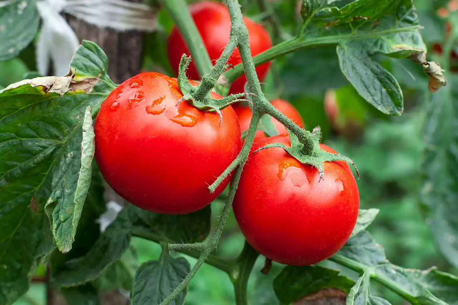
How far back from the lens is the curled dry leaf seen at (430, 71)?
(A) 262 millimetres
(B) 368 millimetres
(C) 517 millimetres
=> (B) 368 millimetres
Which object has the greater depth, the plant branch seen at (309, 43) or the ripe red tomato seen at (163, 145)?
(A) the ripe red tomato
(B) the plant branch
=> (B) the plant branch
Work out how far the ripe red tomato seen at (163, 145) is from the green calyx seen at (310, 152).
(A) 36 millimetres
(B) 147 millimetres
(C) 18 millimetres
(D) 73 millimetres
=> (D) 73 millimetres
Along the viewing direction, how far away is the spot at (38, 239)?
(A) 169 millimetres
(B) 523 millimetres
(C) 247 millimetres
(D) 359 millimetres
=> (D) 359 millimetres
What's the straight distance from the curled dry leaf seen at (430, 71) over to the plant branch seen at (309, 43)?
(A) 68 millimetres
(B) 126 millimetres
(C) 236 millimetres
(D) 442 millimetres
=> (A) 68 millimetres
I'd like to know which is nearer the camera: the tomato plant leaf seen at (66, 183) or the spot at (443, 145).
(A) the tomato plant leaf seen at (66, 183)
(B) the spot at (443, 145)
=> (A) the tomato plant leaf seen at (66, 183)
Can you tell if the green calyx seen at (310, 152) is more than 700 millimetres away from the camera?
(A) Yes
(B) No
=> (B) No
